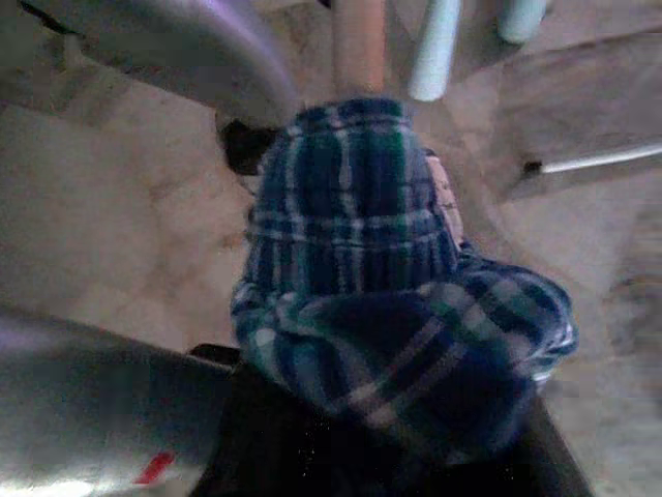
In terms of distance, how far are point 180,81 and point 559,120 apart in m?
0.771

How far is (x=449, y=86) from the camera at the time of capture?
2.826 ft

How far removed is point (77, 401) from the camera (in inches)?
7.17

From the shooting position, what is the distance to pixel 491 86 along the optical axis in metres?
0.856

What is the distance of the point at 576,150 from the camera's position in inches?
31.52

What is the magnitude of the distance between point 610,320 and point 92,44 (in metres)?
0.803

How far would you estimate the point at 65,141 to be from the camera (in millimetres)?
890

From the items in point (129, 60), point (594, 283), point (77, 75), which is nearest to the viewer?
point (129, 60)

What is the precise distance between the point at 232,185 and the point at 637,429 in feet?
2.656

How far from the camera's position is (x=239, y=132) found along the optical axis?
0.396 metres

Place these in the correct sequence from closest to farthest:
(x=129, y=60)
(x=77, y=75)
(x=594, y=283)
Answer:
(x=129, y=60), (x=594, y=283), (x=77, y=75)

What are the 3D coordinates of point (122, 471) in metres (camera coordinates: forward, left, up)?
(0.204, 0.102, -0.111)

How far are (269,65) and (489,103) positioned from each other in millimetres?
652

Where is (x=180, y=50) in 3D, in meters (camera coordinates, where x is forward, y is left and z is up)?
(0.273, 0.099, 0.126)

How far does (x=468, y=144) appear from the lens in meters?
0.820

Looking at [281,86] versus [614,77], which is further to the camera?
[614,77]

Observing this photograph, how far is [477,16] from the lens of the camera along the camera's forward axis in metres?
0.906

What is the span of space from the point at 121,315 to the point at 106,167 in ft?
1.019

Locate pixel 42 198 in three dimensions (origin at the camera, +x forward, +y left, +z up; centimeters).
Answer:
(86.8, 60.0, 9.4)

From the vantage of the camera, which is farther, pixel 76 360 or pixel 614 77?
pixel 614 77

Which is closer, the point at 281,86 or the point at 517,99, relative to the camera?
the point at 281,86

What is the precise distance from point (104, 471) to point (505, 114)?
0.863 metres

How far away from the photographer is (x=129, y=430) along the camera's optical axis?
202 mm
